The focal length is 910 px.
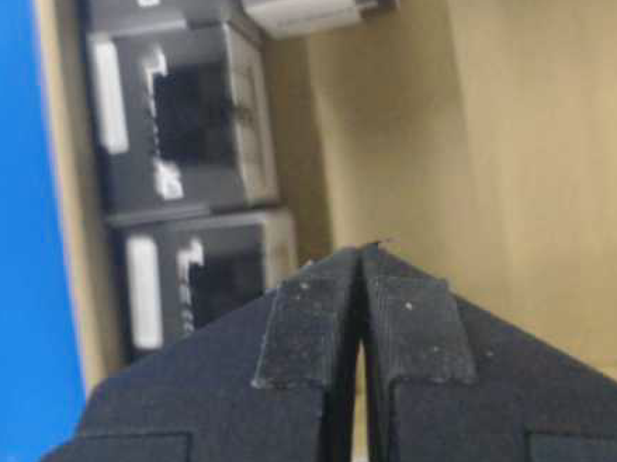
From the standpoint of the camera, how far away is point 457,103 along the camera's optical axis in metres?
0.334

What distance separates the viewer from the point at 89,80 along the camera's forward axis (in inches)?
11.60

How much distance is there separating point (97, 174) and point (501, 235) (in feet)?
0.475

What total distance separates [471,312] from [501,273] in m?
0.224

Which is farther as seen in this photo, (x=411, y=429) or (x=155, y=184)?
(x=155, y=184)

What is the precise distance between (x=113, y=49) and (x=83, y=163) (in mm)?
39

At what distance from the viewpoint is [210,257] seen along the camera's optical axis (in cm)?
29.2

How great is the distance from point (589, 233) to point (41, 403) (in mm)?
220

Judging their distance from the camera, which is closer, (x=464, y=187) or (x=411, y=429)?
(x=411, y=429)

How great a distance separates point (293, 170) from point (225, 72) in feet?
0.204

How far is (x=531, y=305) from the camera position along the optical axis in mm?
333

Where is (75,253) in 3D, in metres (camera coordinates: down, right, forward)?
(0.007, -0.070, 0.274)

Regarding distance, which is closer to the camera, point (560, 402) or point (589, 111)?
point (560, 402)

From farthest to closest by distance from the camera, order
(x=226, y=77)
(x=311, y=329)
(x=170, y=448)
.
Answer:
(x=226, y=77) > (x=311, y=329) > (x=170, y=448)

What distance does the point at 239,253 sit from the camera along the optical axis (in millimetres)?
291

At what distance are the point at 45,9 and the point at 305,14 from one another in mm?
85

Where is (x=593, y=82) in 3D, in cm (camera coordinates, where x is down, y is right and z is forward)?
(-5.3, 10.2, 32.7)

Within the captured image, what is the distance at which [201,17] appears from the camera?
29.1 cm

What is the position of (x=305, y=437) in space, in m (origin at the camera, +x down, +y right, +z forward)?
(0.021, 0.000, 0.091)

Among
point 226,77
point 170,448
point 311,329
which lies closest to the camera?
point 170,448

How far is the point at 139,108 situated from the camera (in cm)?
29.4

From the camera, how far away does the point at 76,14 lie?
0.964ft

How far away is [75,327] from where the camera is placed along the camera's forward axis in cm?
35.8
